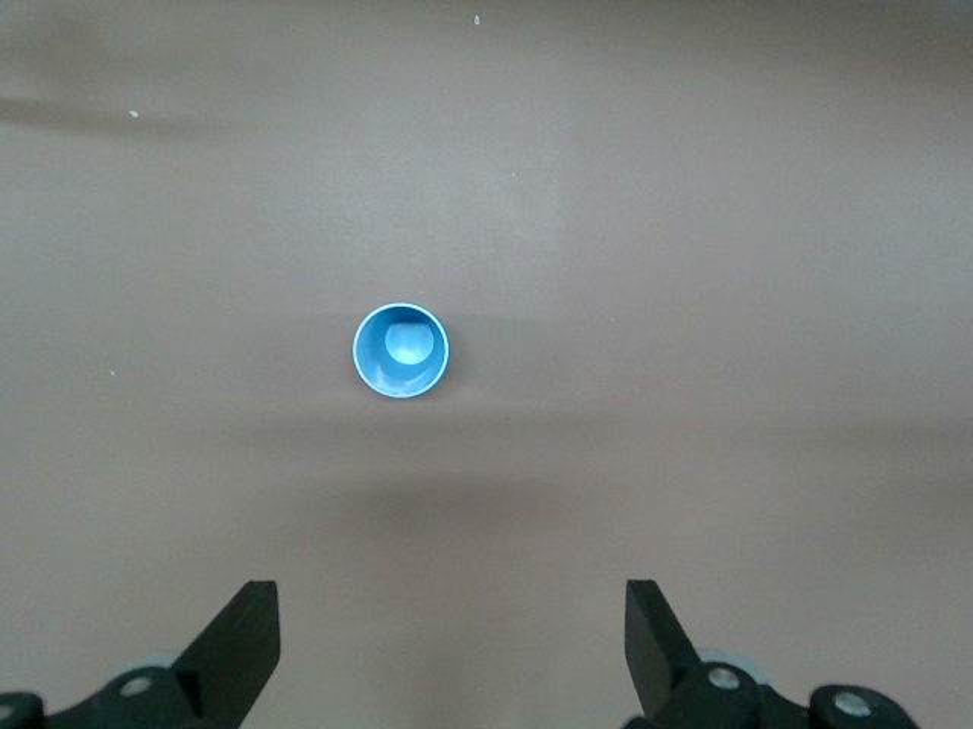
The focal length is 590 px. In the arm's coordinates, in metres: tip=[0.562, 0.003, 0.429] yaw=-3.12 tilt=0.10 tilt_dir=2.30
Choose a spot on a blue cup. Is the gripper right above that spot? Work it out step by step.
Blue cup: at (400, 350)
Where the gripper would land: (453, 363)
Gap right in the picture ≈ -0.053 m
Gap up in the picture ≈ 0.016 m
Picture right, in the arm's axes = (cos(yaw), sin(yaw)) = (cos(-3.12), sin(-3.12)) = (-1.000, -0.022)
Picture up, in the arm's axes = (-sin(yaw), cos(yaw)) = (0.022, -1.000)
Move = gap right × picture right + gap up × picture up = -0.053 × (-1.000, -0.022) + 0.016 × (0.022, -1.000) = (0.053, -0.015) m
New position = tip + move = (0.562, 0.003) + (0.053, -0.015) = (0.615, -0.012) m
Distance to move = √(0.053² + (-0.015)²) = 0.055 m
Lined up (within 0.02 m)? 0.055 ≥ 0.02, so no
